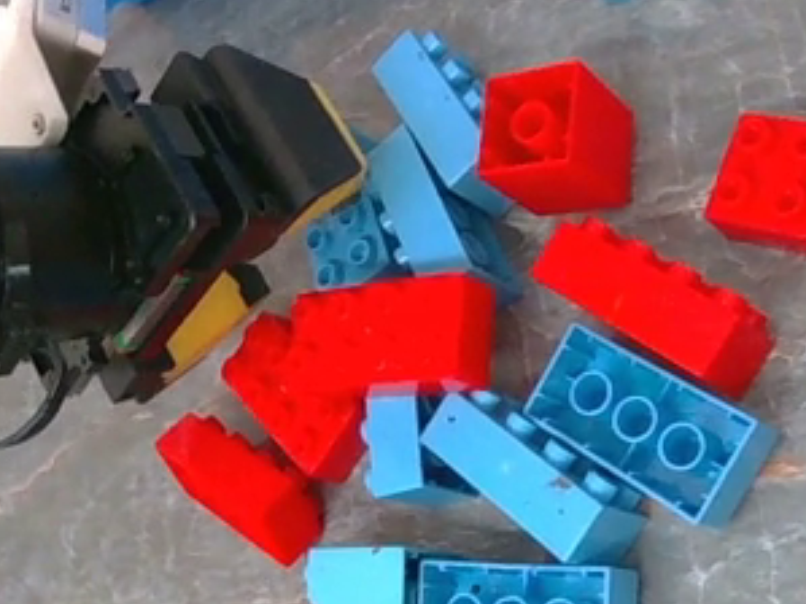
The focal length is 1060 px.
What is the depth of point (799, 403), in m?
0.29
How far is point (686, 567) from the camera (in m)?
0.30
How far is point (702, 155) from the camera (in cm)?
32.0
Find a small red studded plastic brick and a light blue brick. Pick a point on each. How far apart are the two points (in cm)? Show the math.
Small red studded plastic brick: at (791, 171), depth: about 28.2 cm
Light blue brick: at (659, 432), depth: about 29.0 cm
Offset in the image plane: about 7.8 cm
Depth offset = 29.0 - 28.2 = 0.8 cm
Distance = sqrt(offset in the image plane^2 + depth offset^2) = sqrt(7.8^2 + 0.8^2) = 7.8 cm
